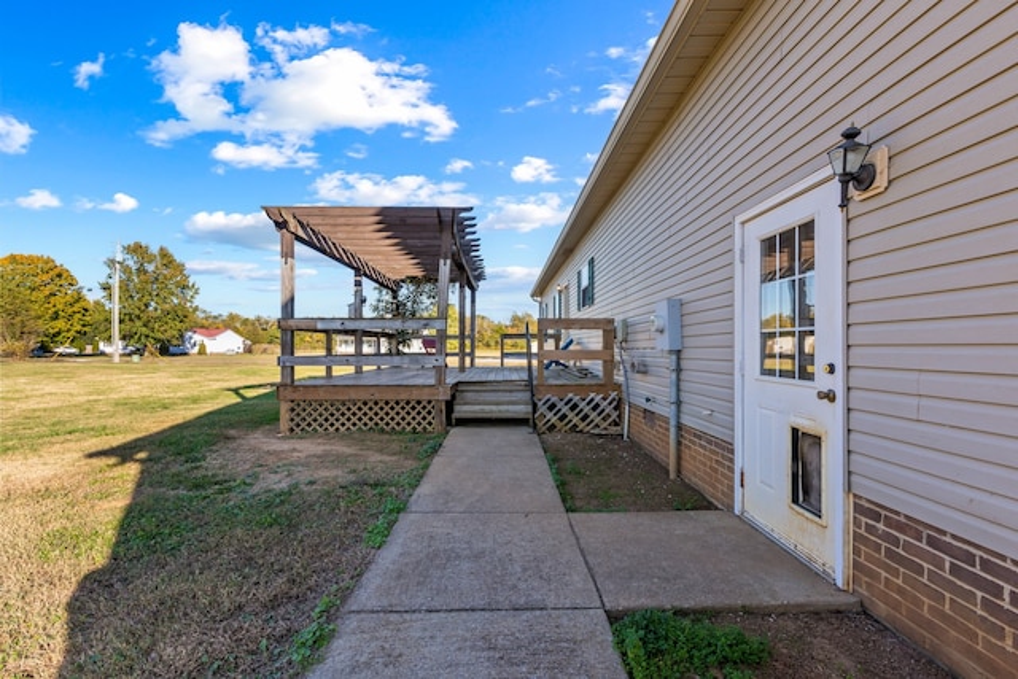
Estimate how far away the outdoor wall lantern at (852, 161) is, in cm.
237.5
